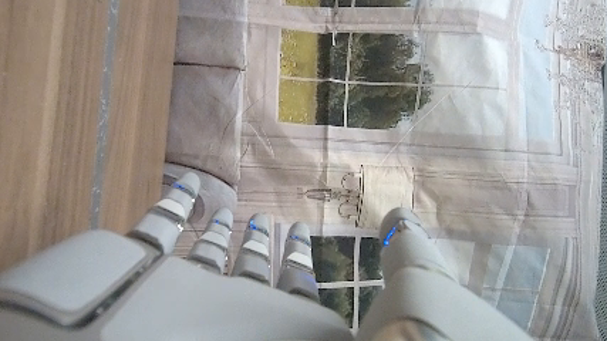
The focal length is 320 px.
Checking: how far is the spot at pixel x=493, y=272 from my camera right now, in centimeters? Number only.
65.3
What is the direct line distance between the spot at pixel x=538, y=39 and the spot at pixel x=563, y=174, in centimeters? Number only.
24.5
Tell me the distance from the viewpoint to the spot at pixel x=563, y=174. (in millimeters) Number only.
669
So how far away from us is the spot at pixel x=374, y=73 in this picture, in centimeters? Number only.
60.9
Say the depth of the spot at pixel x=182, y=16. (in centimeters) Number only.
55.1
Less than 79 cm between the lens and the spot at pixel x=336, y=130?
yes
